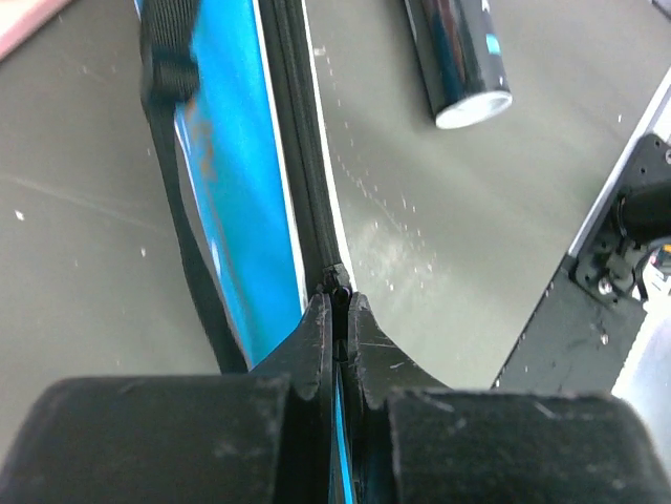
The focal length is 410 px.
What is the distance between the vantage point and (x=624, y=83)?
454 millimetres

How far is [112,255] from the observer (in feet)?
1.020

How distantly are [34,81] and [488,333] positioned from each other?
43.1 cm

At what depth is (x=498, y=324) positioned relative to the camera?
389 mm

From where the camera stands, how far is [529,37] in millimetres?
426

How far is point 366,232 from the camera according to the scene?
14.31 inches

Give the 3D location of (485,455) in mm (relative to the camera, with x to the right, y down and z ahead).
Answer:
(11, 15, 30)

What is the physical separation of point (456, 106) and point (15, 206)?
35.2 cm

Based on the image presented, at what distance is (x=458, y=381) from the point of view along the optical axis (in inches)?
14.74

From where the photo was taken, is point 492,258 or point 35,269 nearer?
point 35,269

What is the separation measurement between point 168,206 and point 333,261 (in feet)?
0.760

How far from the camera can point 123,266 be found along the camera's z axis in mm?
312

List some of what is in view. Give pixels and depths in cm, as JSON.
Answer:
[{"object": "black tube", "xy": [458, 53], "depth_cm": 34.0}]

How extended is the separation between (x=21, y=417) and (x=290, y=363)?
0.311 metres

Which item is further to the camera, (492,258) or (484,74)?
(492,258)

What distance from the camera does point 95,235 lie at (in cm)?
30.9

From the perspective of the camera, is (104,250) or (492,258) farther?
(492,258)

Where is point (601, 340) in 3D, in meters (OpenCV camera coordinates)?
(0.264, 0.089, 0.412)
